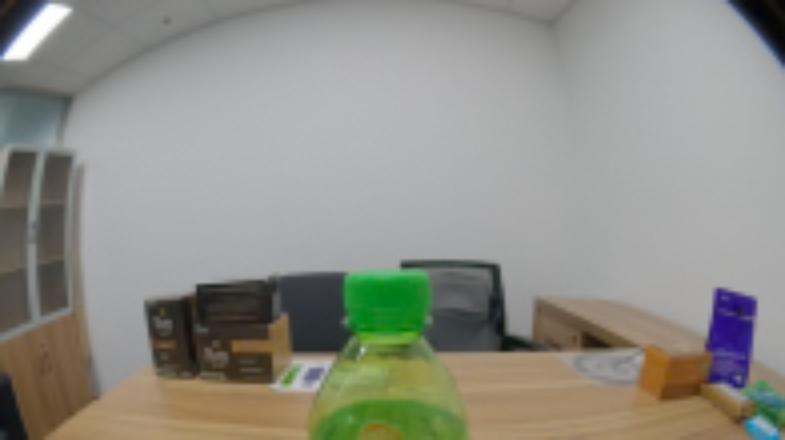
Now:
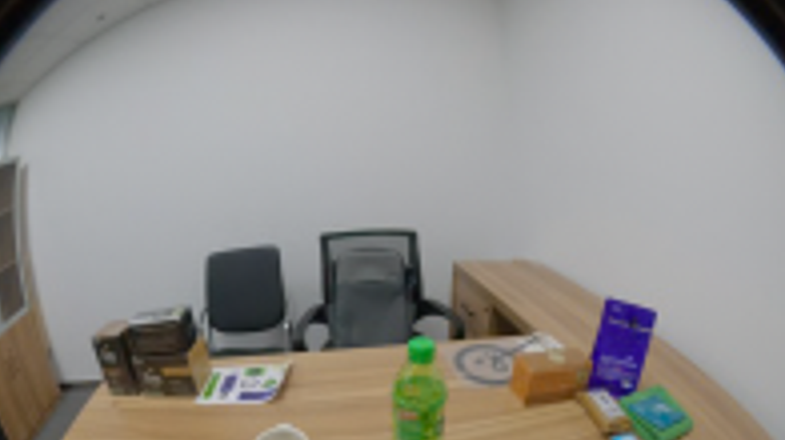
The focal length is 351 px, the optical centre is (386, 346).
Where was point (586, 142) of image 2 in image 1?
[656, 170]
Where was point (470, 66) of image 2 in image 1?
[539, 104]
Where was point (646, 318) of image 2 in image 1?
[749, 306]
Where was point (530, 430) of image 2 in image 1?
[675, 419]
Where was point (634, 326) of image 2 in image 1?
[740, 315]
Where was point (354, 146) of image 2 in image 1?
[432, 179]
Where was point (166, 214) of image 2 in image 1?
[234, 233]
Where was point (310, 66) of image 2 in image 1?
[387, 96]
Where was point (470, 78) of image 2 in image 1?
[540, 116]
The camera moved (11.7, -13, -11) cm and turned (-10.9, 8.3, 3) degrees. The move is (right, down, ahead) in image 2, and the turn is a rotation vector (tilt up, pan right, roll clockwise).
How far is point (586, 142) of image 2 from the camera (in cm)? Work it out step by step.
Same point in image 1: (656, 170)
Lens distortion: too large to triangulate
Depth ≈ 103.2 cm
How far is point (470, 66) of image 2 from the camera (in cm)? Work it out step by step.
Same point in image 1: (539, 104)
Lens distortion: too large to triangulate
Depth ≈ 136.9 cm
